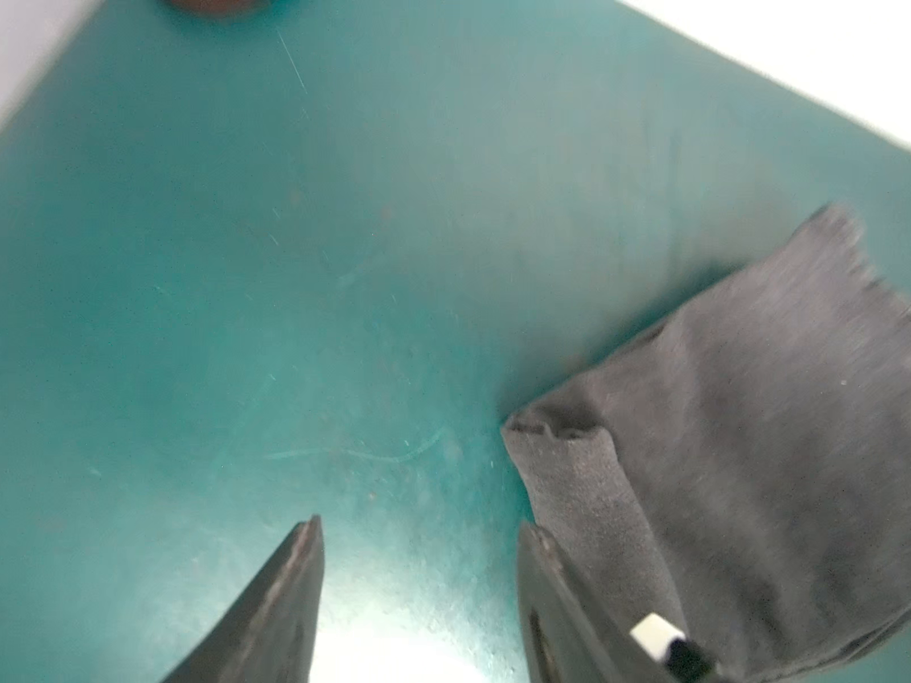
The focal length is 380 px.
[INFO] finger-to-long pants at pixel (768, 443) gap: 27.7 cm.
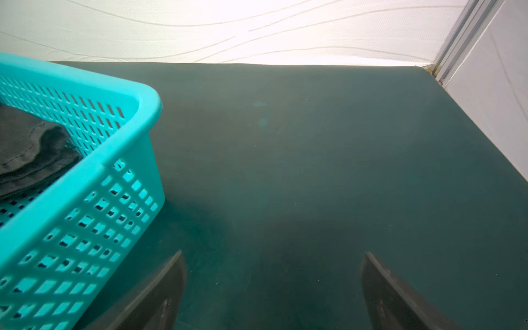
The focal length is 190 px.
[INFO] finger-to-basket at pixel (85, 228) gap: 12.1 cm.
